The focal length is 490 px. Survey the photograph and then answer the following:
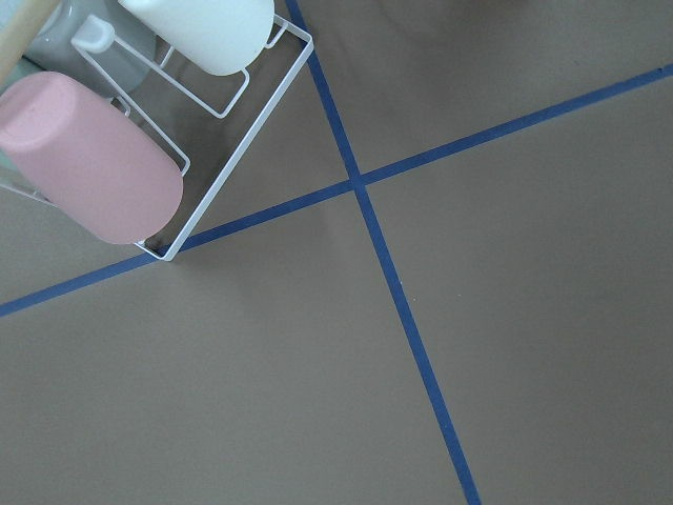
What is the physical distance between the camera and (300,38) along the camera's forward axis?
16.72 inches

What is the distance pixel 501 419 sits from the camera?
1.234 feet

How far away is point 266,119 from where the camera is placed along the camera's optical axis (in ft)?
1.375

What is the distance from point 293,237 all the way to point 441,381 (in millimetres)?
165

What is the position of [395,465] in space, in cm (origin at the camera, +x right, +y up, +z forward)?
(4.5, -16.2, 37.7)

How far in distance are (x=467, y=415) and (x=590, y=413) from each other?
0.093 metres

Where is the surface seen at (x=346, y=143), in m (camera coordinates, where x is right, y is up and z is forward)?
(0.008, 0.094, 0.412)

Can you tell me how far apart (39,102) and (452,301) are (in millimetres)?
307

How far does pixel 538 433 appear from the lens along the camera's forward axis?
37.3 cm

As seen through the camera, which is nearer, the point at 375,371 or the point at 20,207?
the point at 375,371

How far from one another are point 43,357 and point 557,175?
450 millimetres

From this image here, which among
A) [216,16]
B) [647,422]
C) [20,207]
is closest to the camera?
[216,16]

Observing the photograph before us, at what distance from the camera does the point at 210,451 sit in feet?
1.276

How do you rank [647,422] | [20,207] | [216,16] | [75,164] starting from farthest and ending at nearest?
[20,207] → [647,422] → [216,16] → [75,164]

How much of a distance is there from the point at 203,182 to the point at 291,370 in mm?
174

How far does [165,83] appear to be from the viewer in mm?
428

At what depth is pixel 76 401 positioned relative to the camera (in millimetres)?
401

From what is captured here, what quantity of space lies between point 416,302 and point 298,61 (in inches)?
9.02

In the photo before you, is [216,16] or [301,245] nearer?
[216,16]

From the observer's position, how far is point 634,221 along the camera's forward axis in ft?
1.269

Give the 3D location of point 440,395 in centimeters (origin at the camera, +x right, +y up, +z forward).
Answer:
(8.0, -10.9, 38.2)

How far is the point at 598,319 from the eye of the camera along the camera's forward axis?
380 millimetres
